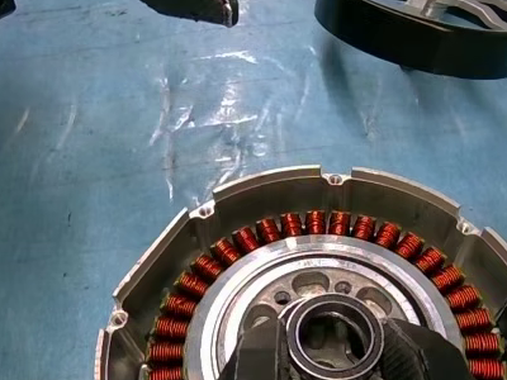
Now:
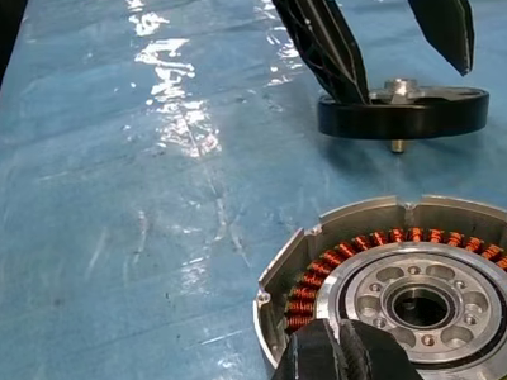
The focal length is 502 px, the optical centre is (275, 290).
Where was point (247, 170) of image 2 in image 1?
[215, 58]
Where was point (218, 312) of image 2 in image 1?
[119, 251]
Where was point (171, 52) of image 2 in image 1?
out of view
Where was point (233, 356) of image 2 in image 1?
hidden
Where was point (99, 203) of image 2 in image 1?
[31, 70]
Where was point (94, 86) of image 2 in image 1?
out of view
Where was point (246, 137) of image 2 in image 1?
hidden
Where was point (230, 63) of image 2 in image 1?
out of view
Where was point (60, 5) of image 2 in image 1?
out of view
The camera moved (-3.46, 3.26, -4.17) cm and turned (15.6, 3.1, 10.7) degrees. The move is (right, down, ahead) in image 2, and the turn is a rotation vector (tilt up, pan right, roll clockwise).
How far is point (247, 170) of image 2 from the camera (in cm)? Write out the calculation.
In image 1: (215, 58)
Lens distortion: small
With the camera's turn undone = (215, 58) rotated by (-15.6, -3.1, -10.7) degrees = (166, 223)
Shift in x = 166 − 247 = -81 px
Pixels from centre = 166 − 275 = -109 px
Depth = (focal length × move right − pixels from centre × move ahead) ÷ shift = (502 × (-3.46) − (-109) × (-4.17)) ÷ (-81) = (-1736.92 − 454.53) ÷ (-81) = -2191.45 ÷ (-81) = 27.1 cm
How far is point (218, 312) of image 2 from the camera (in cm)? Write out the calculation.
In image 1: (119, 251)
Lens distortion: small
With the camera's turn undone = (119, 251) rotated by (-15.6, -3.1, -10.7) degrees = (93, 423)
Shift in x = 93 − 218 = -125 px
Pixels from centre = 93 − 275 = -182 px
Depth = (focal length × move right − pixels from centre × move ahead) ÷ shift = (502 × (-3.46) − (-182) × (-4.17)) ÷ (-125) = (-1736.92 − 758.94) ÷ (-125) = -2495.86 ÷ (-125) = 20.0 cm
